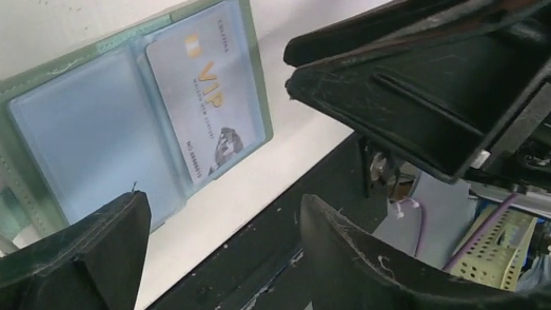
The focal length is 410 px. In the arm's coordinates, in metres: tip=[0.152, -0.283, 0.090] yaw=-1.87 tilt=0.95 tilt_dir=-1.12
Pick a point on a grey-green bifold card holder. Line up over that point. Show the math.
Grey-green bifold card holder: pixel (154, 108)
Spot straight below the gripper: (115, 153)
Error right in the image ≈ 0.023 m
Error up in the image ≈ 0.020 m
Image right, in the arm's axes = (cos(yaw), sin(yaw)) = (cos(-1.87), sin(-1.87)) = (-0.295, -0.956)
Image up, in the arm's axes = (-sin(yaw), cos(yaw)) = (0.956, -0.295)
Move = error right × image right + error up × image up = 0.023 × (-0.295, -0.956) + 0.020 × (0.956, -0.295) = (0.012, -0.028) m
New position = tip + move = (0.152, -0.283) + (0.012, -0.028) = (0.164, -0.311) m
Distance to move = √(0.012² + (-0.028)²) = 0.030 m
Already lined up (within 0.02 m)? 0.030 ≥ 0.02, so no
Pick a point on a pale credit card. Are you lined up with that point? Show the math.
Pale credit card: pixel (199, 60)
Spot straight below the gripper: (115, 153)
Error right in the image ≈ 0.052 m
Error up in the image ≈ 0.041 m
Image right, in the arm's axes = (cos(yaw), sin(yaw)) = (cos(-1.87), sin(-1.87)) = (-0.295, -0.956)
Image up, in the arm's axes = (-sin(yaw), cos(yaw)) = (0.956, -0.295)
Move = error right × image right + error up × image up = 0.052 × (-0.295, -0.956) + 0.041 × (0.956, -0.295) = (0.024, -0.062) m
New position = tip + move = (0.152, -0.283) + (0.024, -0.062) = (0.176, -0.345) m
Distance to move = √(0.024² + (-0.062)²) = 0.066 m
Lined up (within 0.02 m)? 0.066 ≥ 0.02, so no
